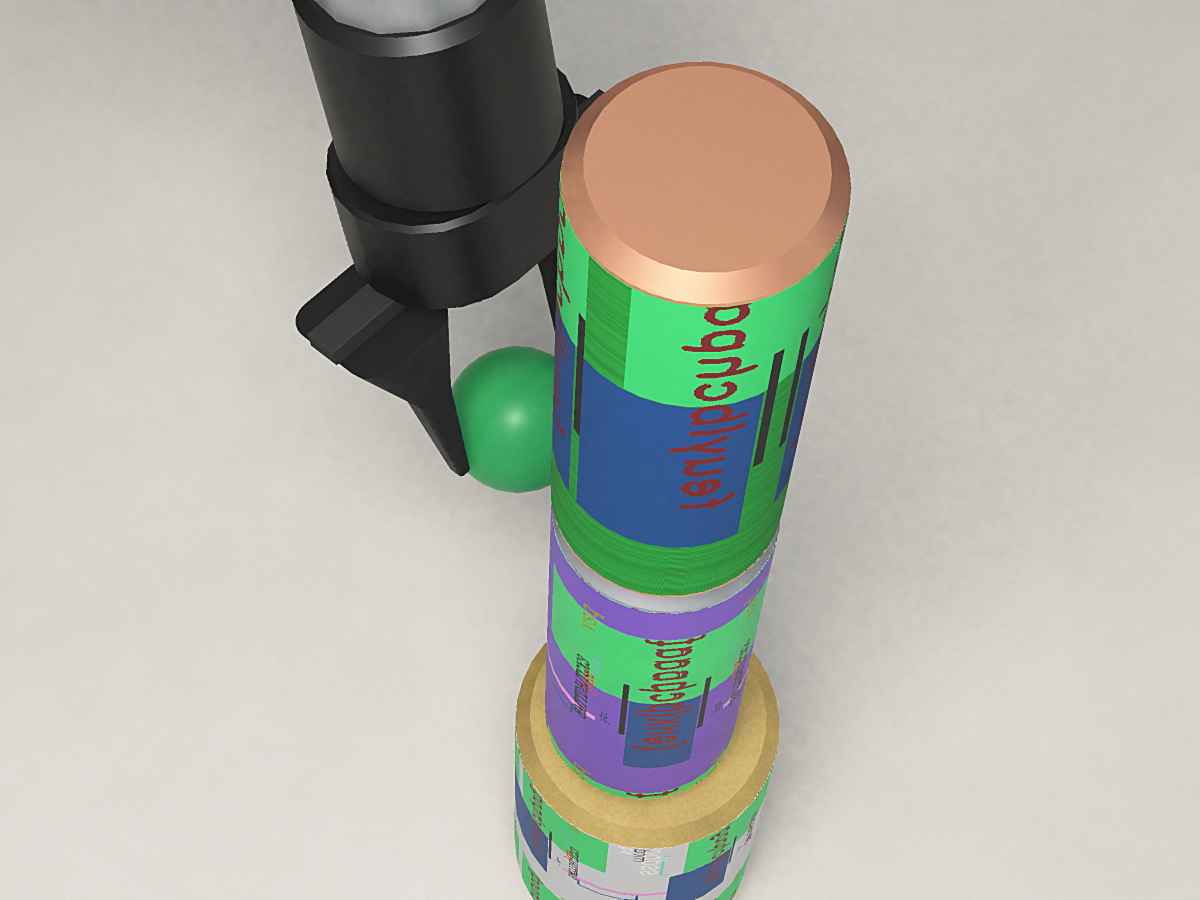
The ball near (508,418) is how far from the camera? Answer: roughly 27 inches
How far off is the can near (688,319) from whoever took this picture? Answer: roughly 17 inches
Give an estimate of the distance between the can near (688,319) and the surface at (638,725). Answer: roughly 8 inches
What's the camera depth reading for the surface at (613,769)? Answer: roughly 25 inches
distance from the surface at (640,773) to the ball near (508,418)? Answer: roughly 4 inches
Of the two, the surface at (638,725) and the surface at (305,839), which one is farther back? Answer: the surface at (305,839)
